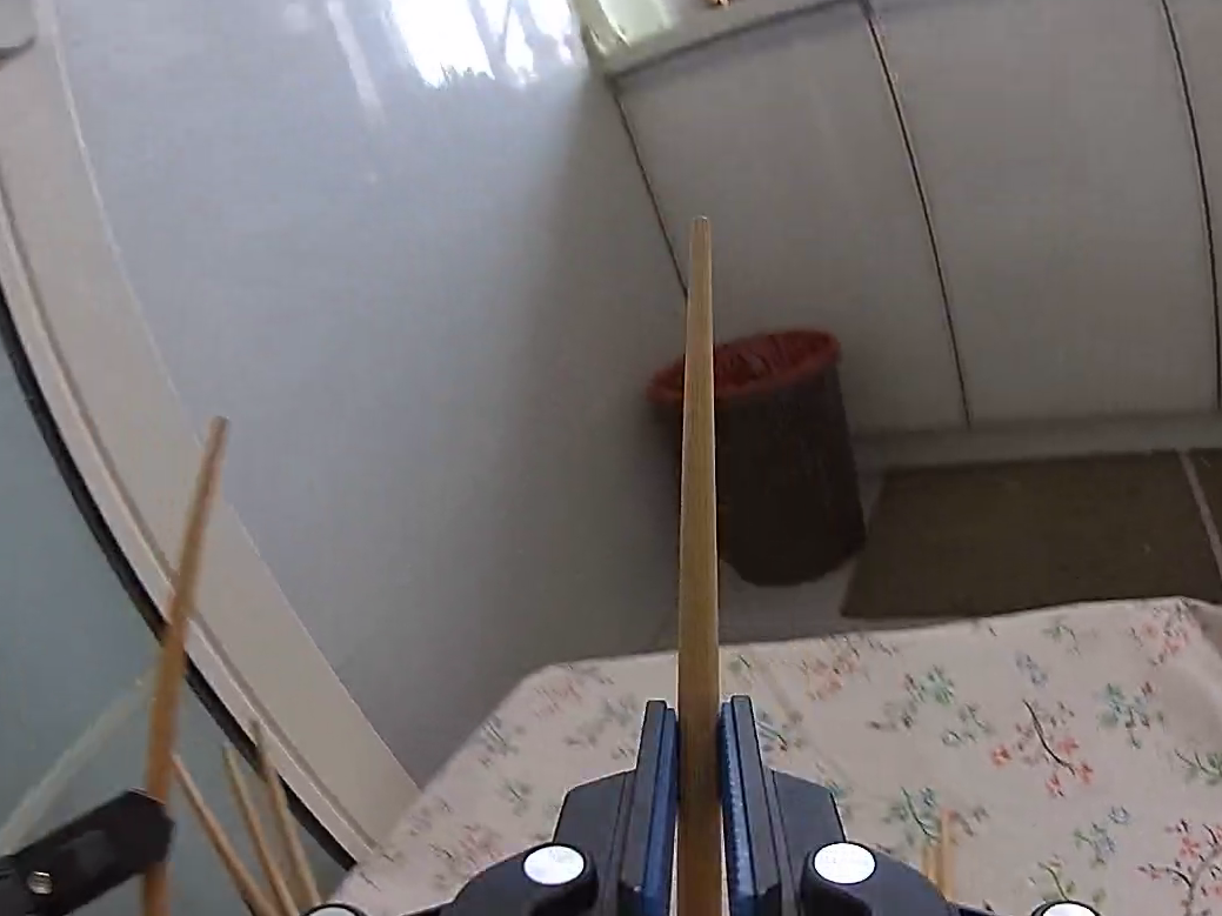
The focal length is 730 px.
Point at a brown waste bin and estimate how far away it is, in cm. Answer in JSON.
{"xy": [786, 458], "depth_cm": 90.1}
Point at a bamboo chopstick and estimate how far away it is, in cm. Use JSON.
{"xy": [701, 850], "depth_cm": 11.1}
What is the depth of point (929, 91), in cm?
78.3
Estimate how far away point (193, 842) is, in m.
0.342
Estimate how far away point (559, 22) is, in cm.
82.9
